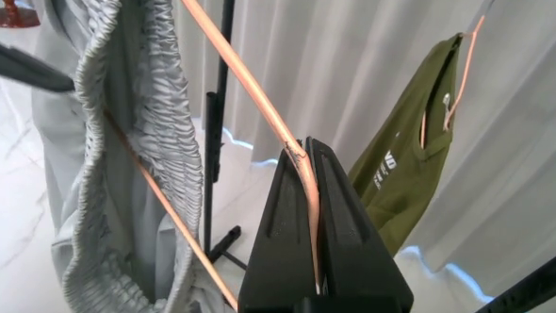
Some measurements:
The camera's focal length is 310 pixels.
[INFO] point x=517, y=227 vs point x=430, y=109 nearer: Point x=430, y=109.
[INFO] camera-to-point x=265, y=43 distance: 1.356m.
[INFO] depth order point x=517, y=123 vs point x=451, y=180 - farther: Point x=451, y=180.
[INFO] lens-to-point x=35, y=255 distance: 1.080m.
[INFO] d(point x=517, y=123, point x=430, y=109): 0.677m.
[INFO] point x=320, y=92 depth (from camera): 1.313m.
